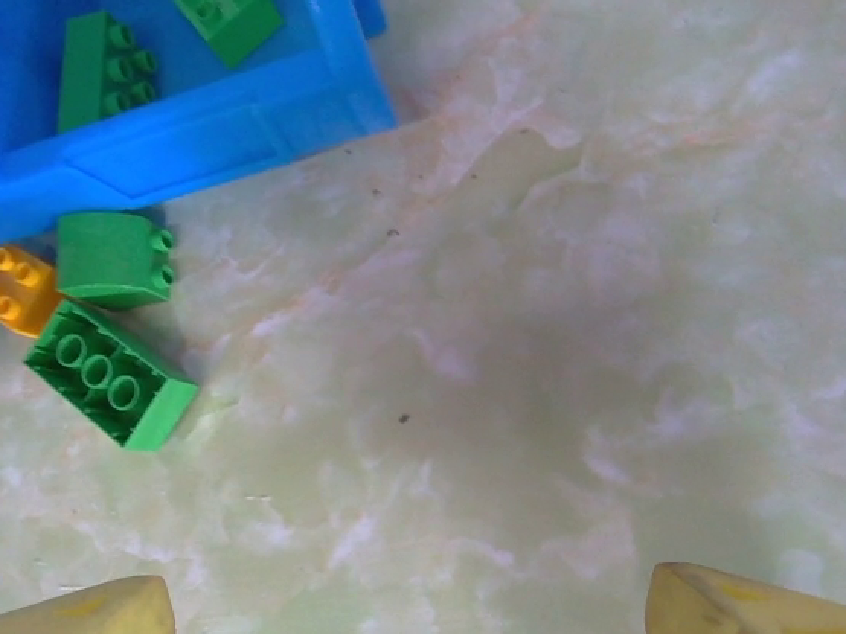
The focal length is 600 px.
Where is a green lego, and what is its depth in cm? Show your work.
Position in the image: (113, 380)
Opposite edges: (46, 327), (173, 427)
Span in the image = √((173 - 46)² + (427 - 327)²) = 162 px
Actual span ≈ 6.7 cm
Distance from the camera = focal length × actual span / span in the image = 600 × 6.7 / 162 = 24.8 cm
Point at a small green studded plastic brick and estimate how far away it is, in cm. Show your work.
Position in the image: (113, 255)
Opposite edges: (115, 214), (115, 308)
Span in the image = 308 - 214 = 94 px
Actual span ≈ 3.8 cm
Distance from the camera = focal length × actual span / span in the image = 600 × 3.8 / 94 = 24.3 cm
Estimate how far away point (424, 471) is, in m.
0.209
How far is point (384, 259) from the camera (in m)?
0.228
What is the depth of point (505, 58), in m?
0.230
